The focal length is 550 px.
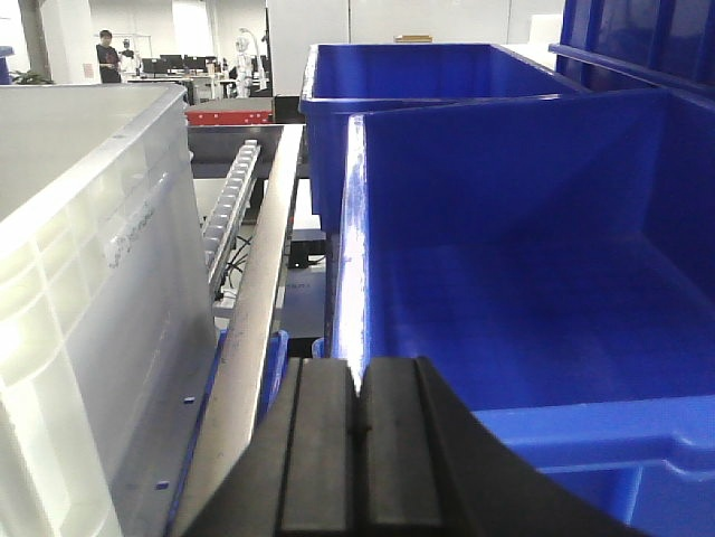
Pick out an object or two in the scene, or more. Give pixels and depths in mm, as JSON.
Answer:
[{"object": "metal rail", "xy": [263, 314], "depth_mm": 494}, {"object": "open blue bin", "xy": [503, 281], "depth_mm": 571}, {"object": "box wall", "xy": [78, 281], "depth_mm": 241}]

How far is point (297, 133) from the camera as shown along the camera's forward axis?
1077mm

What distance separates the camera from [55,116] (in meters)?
0.414

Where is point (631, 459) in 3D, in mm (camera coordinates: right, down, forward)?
(84, 64, 172)

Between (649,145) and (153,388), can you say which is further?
(649,145)

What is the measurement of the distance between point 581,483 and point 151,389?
265 millimetres

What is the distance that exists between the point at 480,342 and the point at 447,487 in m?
0.421

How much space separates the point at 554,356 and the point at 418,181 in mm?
237

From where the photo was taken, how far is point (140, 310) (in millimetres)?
332

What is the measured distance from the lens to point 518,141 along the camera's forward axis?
0.588m

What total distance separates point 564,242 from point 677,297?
0.454 feet

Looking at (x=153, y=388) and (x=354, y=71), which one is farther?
(x=354, y=71)

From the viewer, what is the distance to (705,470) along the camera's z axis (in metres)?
0.169

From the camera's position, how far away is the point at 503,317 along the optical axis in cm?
51.4

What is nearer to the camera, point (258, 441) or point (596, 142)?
point (258, 441)

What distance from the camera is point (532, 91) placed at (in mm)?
828

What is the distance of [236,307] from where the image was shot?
49.5 centimetres

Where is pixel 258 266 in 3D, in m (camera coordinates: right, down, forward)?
(-0.103, 0.017, 0.579)
